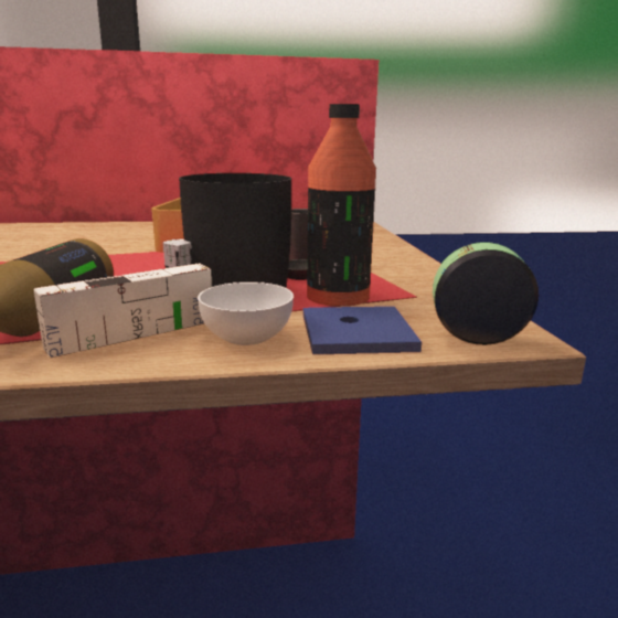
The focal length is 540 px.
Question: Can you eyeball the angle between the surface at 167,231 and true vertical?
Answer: 0 degrees

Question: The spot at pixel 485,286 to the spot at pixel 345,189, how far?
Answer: 6in

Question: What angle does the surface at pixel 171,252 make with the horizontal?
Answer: 90 degrees

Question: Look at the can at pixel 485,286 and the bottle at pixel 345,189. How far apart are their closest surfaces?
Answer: 4in

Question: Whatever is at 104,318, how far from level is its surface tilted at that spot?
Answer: 90 degrees

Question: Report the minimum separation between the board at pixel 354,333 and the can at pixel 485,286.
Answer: 1in

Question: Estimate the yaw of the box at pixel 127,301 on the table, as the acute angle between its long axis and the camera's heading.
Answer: 52 degrees

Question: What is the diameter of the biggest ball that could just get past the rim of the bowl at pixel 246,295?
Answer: 3in

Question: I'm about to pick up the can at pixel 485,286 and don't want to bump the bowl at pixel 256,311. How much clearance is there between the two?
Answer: 5in

